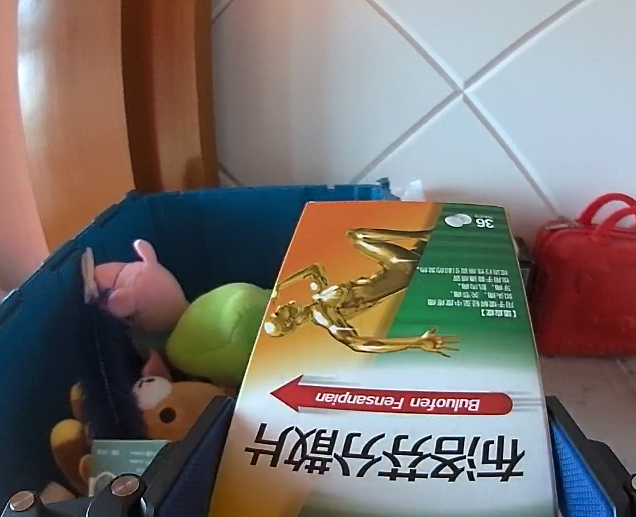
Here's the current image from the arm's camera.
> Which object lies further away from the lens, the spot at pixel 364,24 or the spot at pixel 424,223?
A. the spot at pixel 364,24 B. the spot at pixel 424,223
A. the spot at pixel 364,24
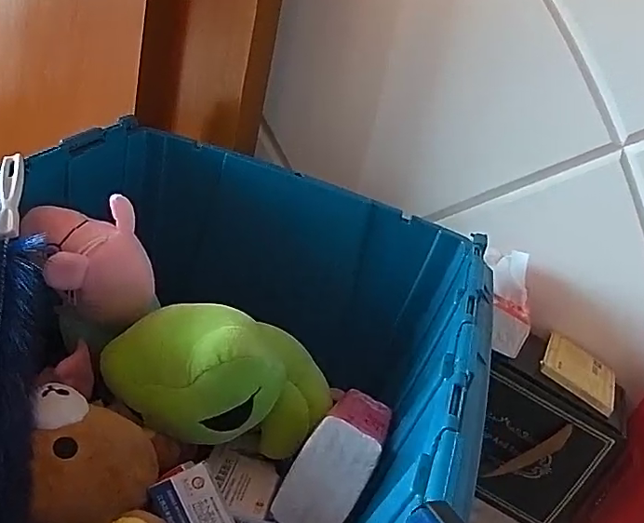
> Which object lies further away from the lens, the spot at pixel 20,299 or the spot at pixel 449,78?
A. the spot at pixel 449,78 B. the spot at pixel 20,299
A. the spot at pixel 449,78
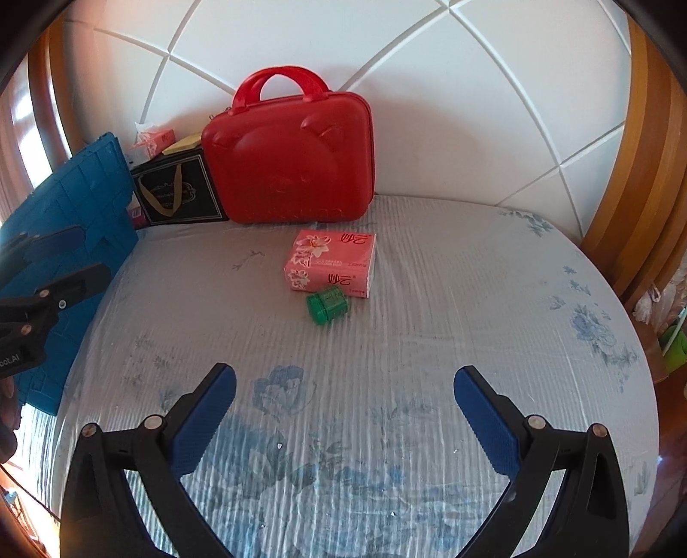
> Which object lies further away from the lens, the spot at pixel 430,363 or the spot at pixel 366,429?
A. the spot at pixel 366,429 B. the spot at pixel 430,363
B. the spot at pixel 430,363
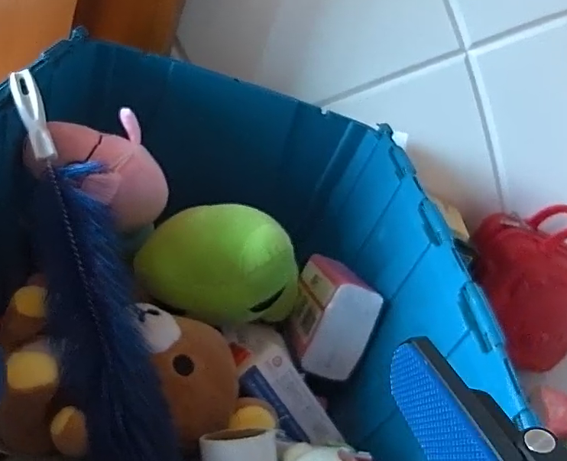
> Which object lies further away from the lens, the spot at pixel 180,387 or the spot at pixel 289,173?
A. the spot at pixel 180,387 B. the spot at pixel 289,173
B. the spot at pixel 289,173
